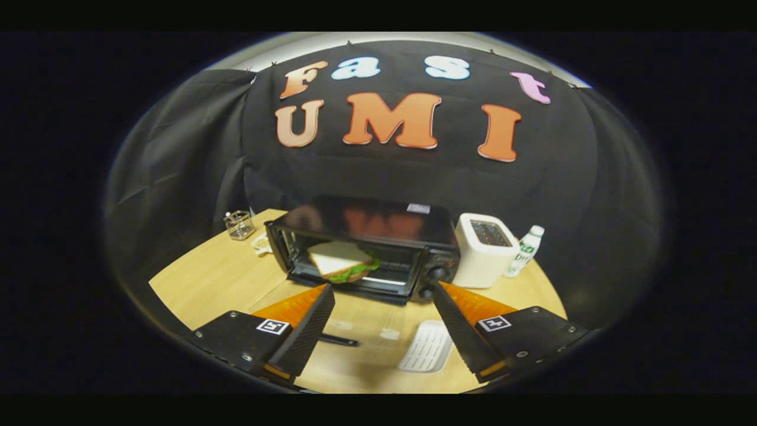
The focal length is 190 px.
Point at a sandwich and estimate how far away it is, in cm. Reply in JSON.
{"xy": [345, 262], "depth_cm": 38.0}
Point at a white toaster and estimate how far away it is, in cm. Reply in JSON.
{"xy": [485, 248], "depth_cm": 34.2}
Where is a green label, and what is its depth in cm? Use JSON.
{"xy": [526, 249], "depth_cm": 38.8}
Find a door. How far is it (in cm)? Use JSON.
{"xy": [355, 328], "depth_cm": 32.5}
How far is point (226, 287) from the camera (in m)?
0.390
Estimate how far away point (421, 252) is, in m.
0.299
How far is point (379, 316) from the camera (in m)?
0.355
